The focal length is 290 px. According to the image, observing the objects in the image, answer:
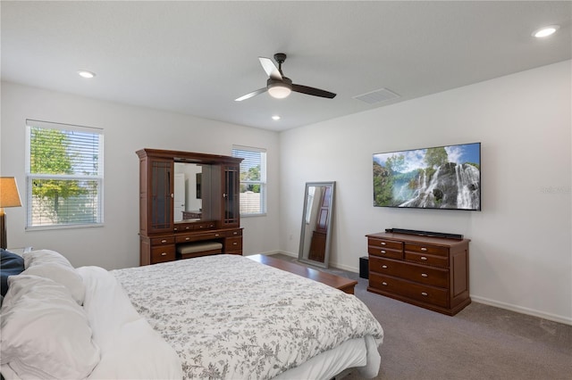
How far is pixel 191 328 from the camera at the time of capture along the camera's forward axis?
153 centimetres

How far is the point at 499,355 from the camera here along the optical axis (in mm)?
2406

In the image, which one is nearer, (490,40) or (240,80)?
(490,40)

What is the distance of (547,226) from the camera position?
10.1 ft

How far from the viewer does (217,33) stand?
2441mm

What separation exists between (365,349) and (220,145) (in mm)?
4338

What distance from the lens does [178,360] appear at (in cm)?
125

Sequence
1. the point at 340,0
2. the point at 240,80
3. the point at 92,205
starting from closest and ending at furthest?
the point at 340,0, the point at 240,80, the point at 92,205

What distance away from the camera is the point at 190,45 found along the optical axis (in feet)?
8.68

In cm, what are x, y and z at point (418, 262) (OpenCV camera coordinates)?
(159, 87, 346)

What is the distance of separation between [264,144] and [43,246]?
3969 millimetres

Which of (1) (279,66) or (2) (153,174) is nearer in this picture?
(1) (279,66)

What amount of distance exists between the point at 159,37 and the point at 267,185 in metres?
3.95

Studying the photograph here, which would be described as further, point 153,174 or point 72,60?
point 153,174

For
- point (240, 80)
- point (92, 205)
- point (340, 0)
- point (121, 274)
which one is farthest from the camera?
point (92, 205)

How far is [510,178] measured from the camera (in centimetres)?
331

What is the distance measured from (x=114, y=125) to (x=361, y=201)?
3.99m

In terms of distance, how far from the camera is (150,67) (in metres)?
3.07

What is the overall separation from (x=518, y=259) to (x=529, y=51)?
2184 millimetres

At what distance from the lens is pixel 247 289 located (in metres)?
2.14

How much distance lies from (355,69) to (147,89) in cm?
261

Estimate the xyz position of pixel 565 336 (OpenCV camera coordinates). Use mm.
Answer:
(2609, 1373, 2697)

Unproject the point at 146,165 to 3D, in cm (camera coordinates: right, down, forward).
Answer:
(-199, -35, 412)
